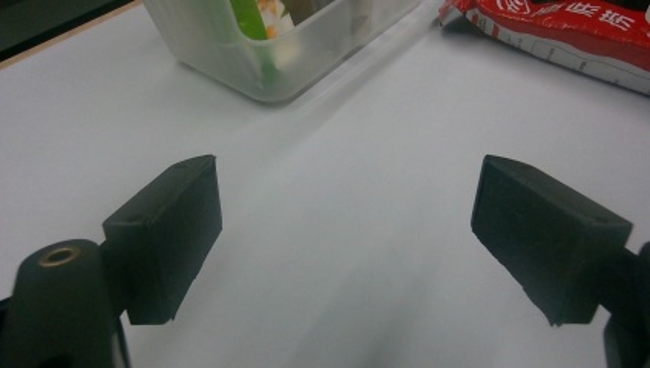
Query: Which object, pixel [595, 149] or pixel [328, 83], has more distance to the camera?
Result: Pixel [328, 83].
Query: Which has the larger depth value, pixel [34, 75] or pixel [584, 85]?
Result: Pixel [34, 75].
Query: Pixel [302, 350] is how far from the camera? Round it.
Result: About 13 cm.
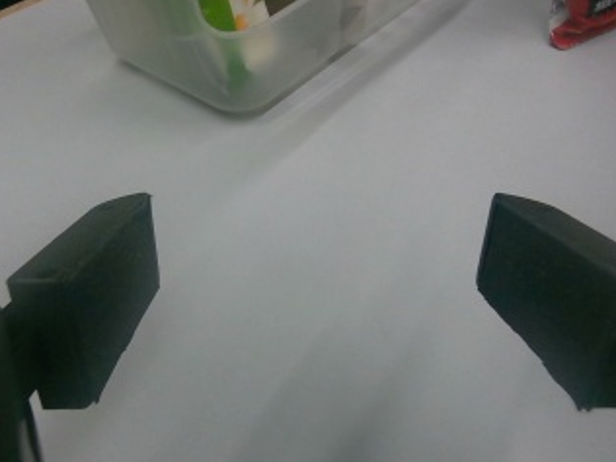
Query: Which object, pixel [607, 385] or pixel [562, 63], has more distance to the camera?
Result: Pixel [562, 63].
Query: Which has the larger depth value, pixel [390, 77] or pixel [390, 386]?
Result: Pixel [390, 77].
Query: Pixel [127, 137] is how far from the camera? Round it.
Result: About 23 cm.
